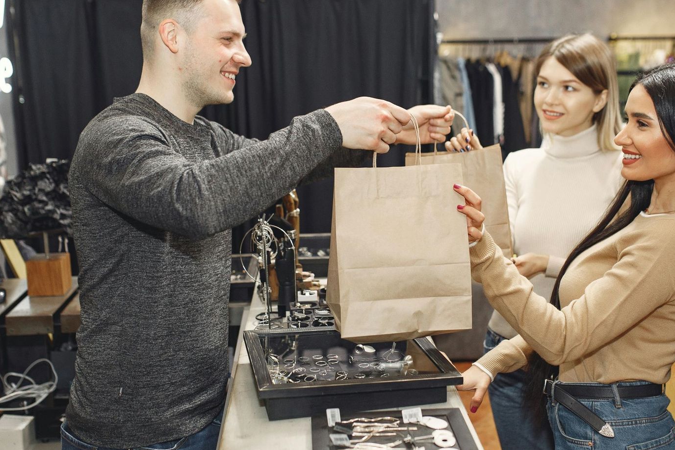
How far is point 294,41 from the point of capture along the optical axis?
407cm

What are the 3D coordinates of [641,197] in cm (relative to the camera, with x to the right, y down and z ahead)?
(67, -6, 150)

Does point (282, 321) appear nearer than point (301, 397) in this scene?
No

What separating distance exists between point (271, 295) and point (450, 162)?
76 cm

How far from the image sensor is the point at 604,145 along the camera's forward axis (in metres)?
2.05

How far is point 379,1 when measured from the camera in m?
4.00

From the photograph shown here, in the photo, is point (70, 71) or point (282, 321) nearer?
point (282, 321)

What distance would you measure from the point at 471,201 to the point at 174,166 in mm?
530

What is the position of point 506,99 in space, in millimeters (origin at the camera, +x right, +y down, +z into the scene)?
(1304, -969, 5272)

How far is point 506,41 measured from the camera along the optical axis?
18.3 feet

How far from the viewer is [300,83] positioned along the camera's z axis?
4.12m

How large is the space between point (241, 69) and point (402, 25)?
0.99m

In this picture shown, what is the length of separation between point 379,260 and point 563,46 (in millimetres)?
1190

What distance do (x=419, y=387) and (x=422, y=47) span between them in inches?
120

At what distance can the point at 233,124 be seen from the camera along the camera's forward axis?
13.7ft

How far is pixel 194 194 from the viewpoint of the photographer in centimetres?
112

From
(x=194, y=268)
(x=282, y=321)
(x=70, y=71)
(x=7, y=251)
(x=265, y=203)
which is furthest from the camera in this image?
(x=70, y=71)

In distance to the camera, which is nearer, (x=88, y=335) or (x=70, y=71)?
(x=88, y=335)

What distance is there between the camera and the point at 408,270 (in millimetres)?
1262

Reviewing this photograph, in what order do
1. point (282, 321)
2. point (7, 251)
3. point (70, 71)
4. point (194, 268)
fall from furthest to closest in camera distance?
1. point (70, 71)
2. point (7, 251)
3. point (282, 321)
4. point (194, 268)

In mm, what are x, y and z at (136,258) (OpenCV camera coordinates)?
(-395, 67, 1373)

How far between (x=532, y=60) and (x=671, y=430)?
14.3 feet

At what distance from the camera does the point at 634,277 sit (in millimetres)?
1278
